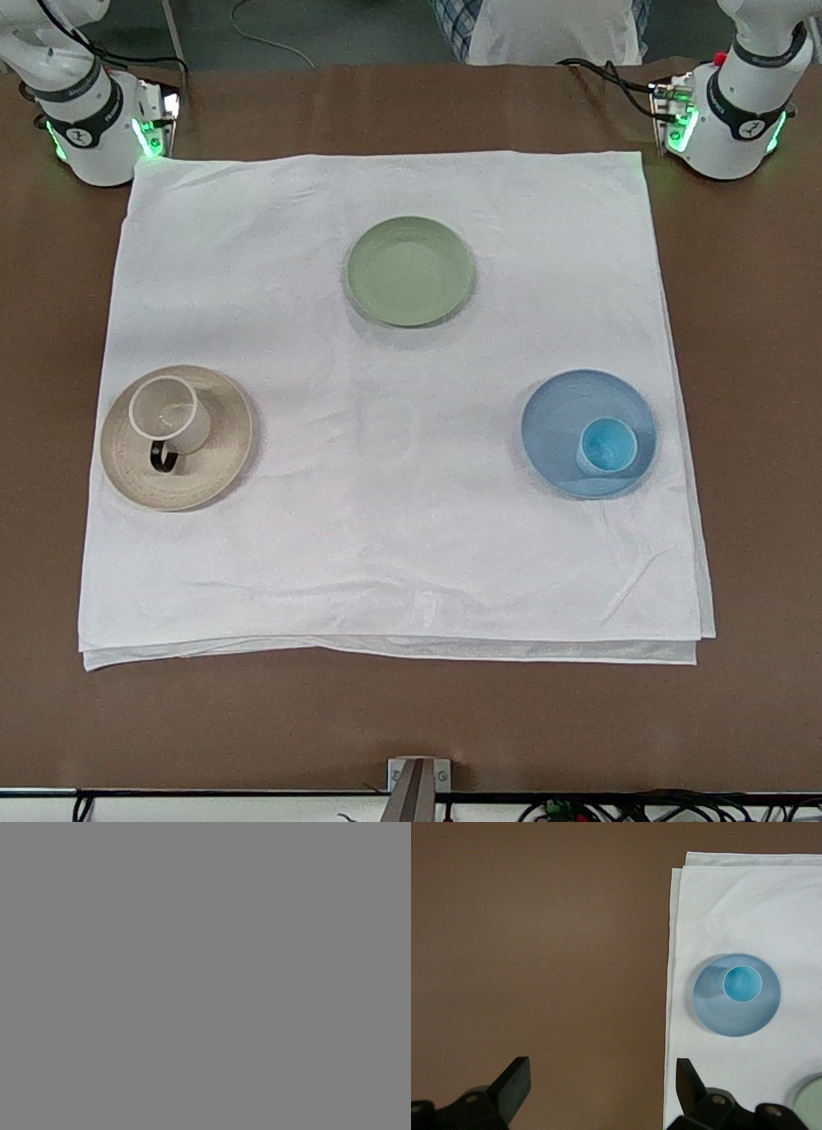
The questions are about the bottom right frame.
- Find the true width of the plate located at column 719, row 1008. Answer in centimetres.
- Looks like 19.5 cm.
